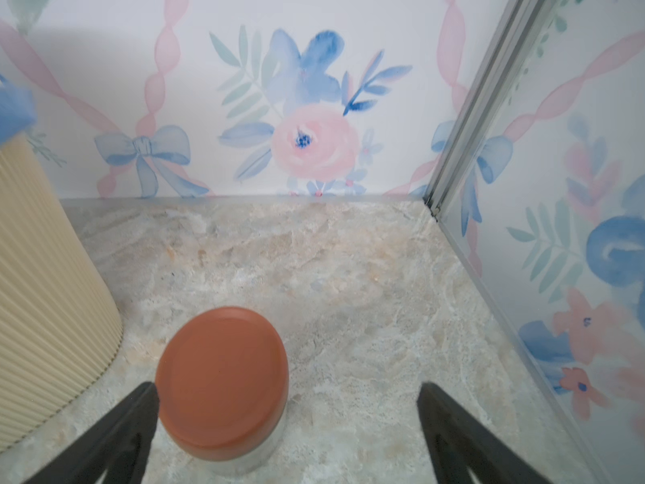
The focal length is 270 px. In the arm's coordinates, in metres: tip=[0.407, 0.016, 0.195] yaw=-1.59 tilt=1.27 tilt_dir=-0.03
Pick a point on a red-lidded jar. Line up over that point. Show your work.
Red-lidded jar: pixel (221, 382)
Going straight down, the gripper lands at: (285, 482)
Offset right in the picture ≈ -0.042 m
Offset up in the picture ≈ 0.030 m
Picture right, in the arm's axes = (cos(yaw), sin(yaw)) = (cos(-1.59), sin(-1.59)) = (-0.019, -1.000)
Picture up, in the arm's axes = (-sin(yaw), cos(yaw)) = (1.000, -0.019)
Move = offset right · picture right + offset up · picture up = -0.042 · (-0.019, -1.000) + 0.030 · (1.000, -0.019) = (0.031, 0.041) m
Target = tip + move = (0.407, 0.016) + (0.031, 0.041) = (0.438, 0.057) m
Distance to move = √(0.031² + 0.041²) = 0.051 m
Lined up before moving (within 0.02 m)? 0.051 ≥ 0.02, so no
